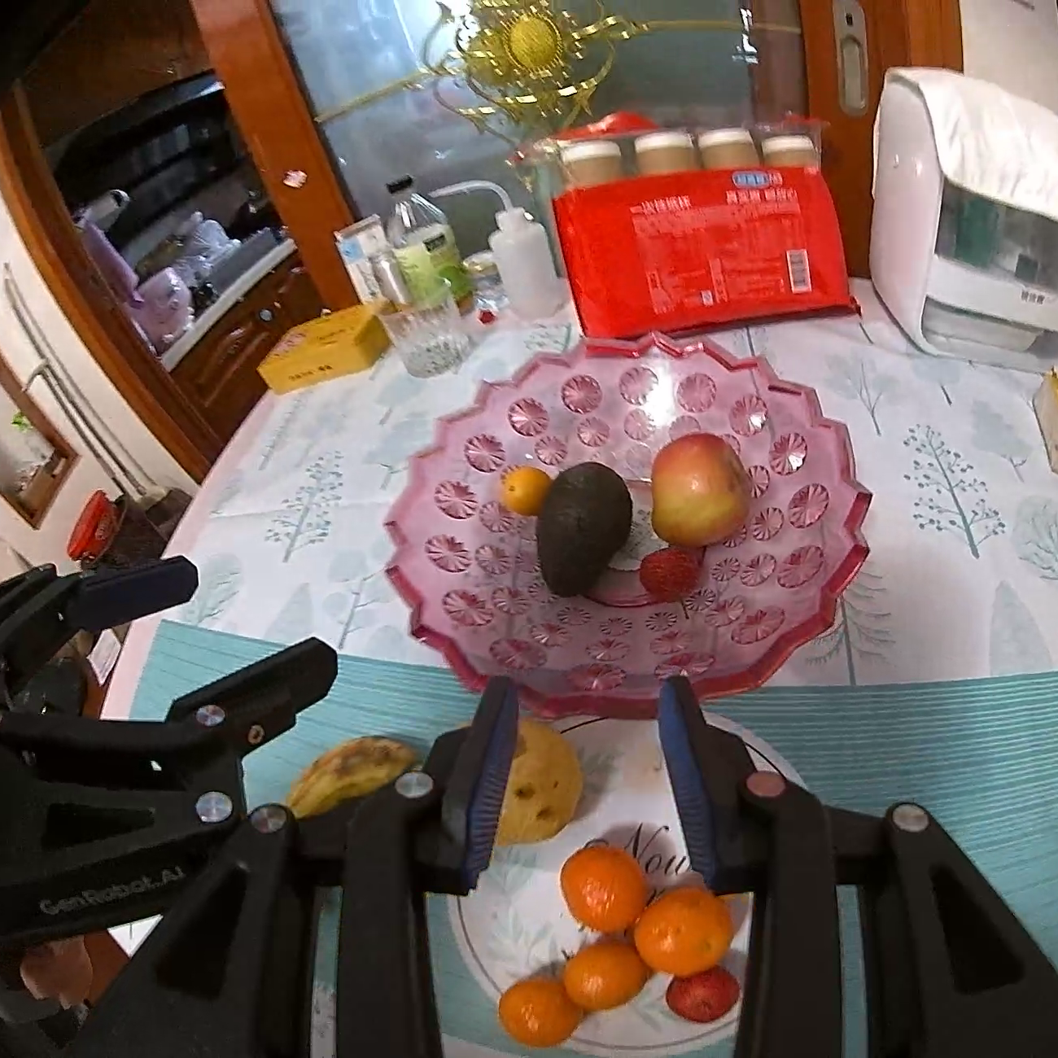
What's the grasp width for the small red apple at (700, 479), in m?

0.057 m

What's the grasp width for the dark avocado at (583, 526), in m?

0.054 m

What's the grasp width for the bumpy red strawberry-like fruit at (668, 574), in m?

0.034 m

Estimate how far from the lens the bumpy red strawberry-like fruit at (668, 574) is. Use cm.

27.1 cm

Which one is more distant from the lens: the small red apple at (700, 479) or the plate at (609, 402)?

The plate

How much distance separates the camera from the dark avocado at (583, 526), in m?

0.281 m

